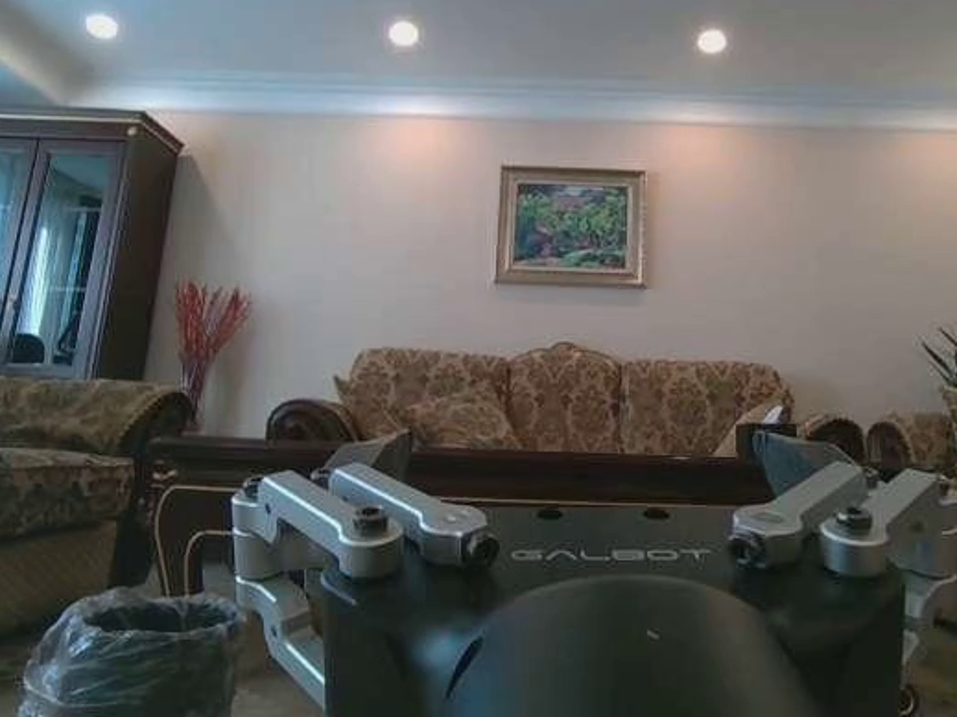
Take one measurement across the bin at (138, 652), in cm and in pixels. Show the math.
True size ≈ 27.1 cm
Edges: (32, 652), (236, 652)
Size in pixels = 236 − 32 = 204 px
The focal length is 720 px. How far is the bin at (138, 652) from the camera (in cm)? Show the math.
Distance = focal length × true size ÷ size in pixels = 720 × 27.1 ÷ 204 = 95.6 cm
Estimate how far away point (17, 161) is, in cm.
353.0
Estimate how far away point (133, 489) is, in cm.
217.1
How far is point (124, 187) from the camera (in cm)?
349.6
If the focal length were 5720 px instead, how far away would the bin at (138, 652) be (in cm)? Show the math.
Distance = focal length × true size ÷ size in pixels = 5720 × 27.1 ÷ 204 = 759.9 cm
